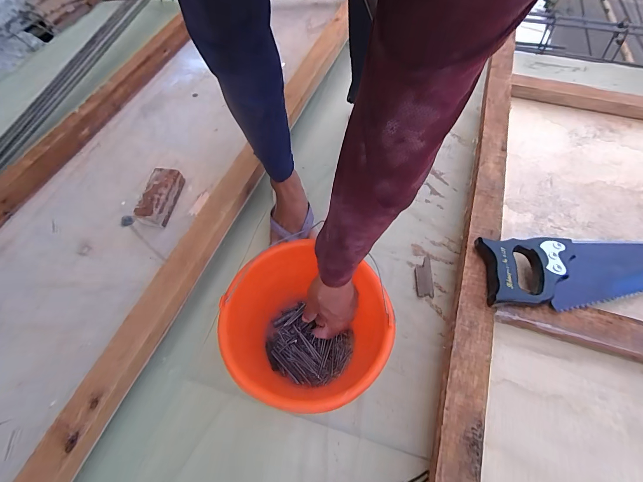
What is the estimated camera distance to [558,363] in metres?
0.48

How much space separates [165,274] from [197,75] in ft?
2.04

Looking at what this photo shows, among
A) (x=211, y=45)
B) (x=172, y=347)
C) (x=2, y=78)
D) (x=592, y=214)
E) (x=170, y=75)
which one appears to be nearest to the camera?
(x=211, y=45)

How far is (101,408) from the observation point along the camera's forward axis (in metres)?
0.47

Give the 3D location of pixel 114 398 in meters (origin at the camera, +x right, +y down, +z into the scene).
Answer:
(-0.320, 0.245, 0.484)

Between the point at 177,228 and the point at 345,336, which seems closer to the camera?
the point at 345,336

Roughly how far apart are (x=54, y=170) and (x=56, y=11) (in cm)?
98.9

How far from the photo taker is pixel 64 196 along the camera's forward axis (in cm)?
69.4

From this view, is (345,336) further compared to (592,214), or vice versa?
(592,214)

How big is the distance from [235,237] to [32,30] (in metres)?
1.26

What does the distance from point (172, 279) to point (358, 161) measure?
0.44 m

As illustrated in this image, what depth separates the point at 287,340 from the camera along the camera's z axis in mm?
566

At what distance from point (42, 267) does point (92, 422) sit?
0.34 metres

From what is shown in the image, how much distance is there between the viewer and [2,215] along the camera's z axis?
651mm

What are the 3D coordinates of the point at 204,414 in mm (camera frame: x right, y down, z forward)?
(-197, 293, 527)

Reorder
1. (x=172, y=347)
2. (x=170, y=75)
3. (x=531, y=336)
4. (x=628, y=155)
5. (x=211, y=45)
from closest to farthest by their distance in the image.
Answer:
1. (x=211, y=45)
2. (x=531, y=336)
3. (x=172, y=347)
4. (x=628, y=155)
5. (x=170, y=75)

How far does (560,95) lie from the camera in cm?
81.0

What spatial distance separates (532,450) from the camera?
1.426 ft

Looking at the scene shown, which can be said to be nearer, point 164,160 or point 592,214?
point 592,214

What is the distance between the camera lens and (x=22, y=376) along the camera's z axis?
0.52m

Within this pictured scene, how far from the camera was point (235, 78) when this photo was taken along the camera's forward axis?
15.85 inches

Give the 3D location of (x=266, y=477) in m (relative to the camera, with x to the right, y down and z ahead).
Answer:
(-0.085, 0.364, 0.481)

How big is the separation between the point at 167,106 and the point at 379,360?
2.725 feet
